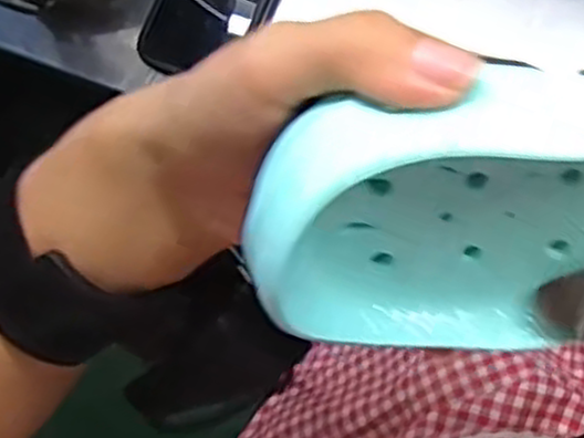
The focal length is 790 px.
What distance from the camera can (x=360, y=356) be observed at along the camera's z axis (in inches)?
22.24

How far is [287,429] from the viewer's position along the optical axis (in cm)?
55.9

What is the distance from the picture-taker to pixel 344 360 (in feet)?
1.90

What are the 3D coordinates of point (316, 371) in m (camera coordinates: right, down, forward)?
(0.023, 0.104, 0.588)

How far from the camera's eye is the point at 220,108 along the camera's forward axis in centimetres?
20.1

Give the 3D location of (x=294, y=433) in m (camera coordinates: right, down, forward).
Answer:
(0.008, 0.135, 0.552)

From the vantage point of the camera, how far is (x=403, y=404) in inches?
19.82

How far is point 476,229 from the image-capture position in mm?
202

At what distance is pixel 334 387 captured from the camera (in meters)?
0.56

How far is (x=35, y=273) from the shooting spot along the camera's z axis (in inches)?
10.45

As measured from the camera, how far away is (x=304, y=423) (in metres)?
0.55
